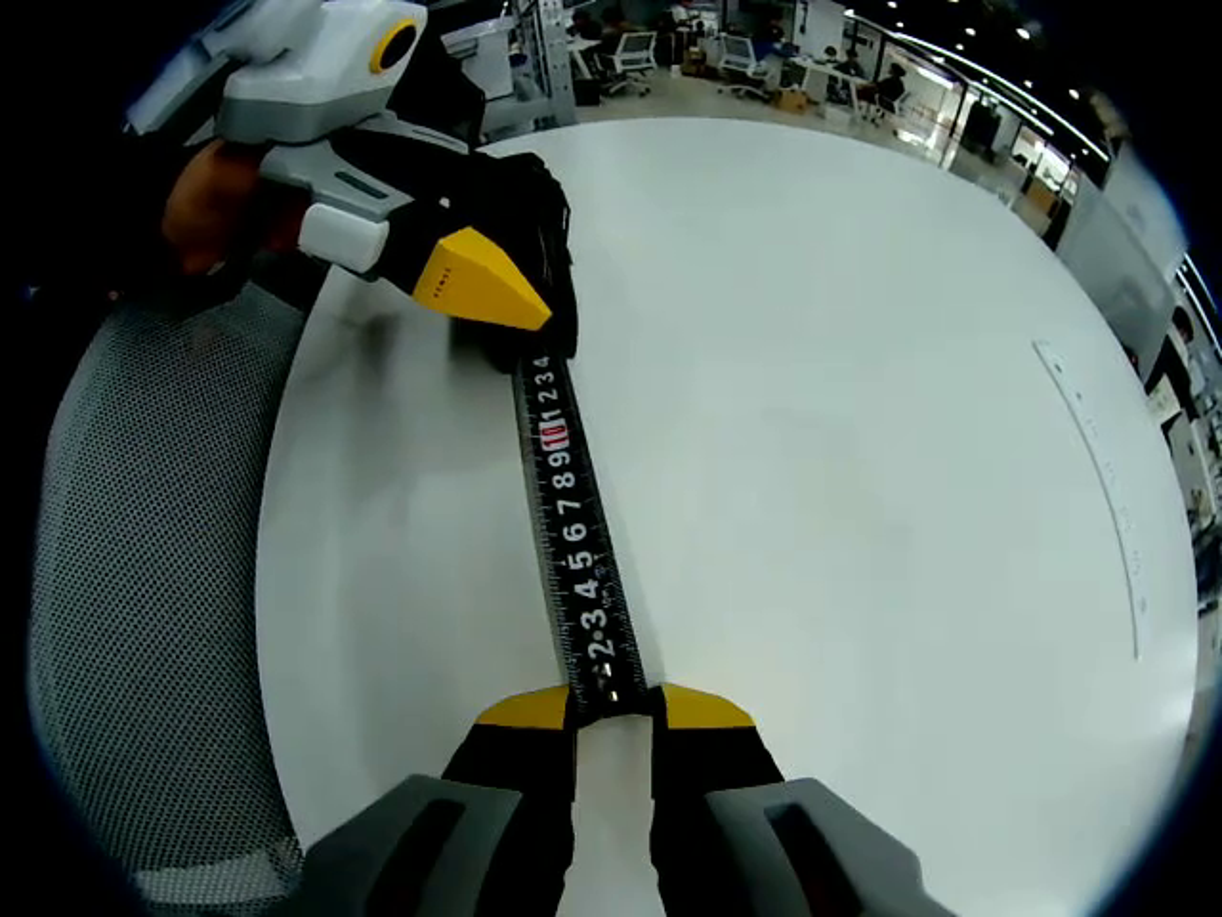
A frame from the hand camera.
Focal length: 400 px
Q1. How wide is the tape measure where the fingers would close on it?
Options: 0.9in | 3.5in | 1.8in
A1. 0.9in

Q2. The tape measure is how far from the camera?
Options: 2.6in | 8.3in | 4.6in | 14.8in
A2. 4.6in

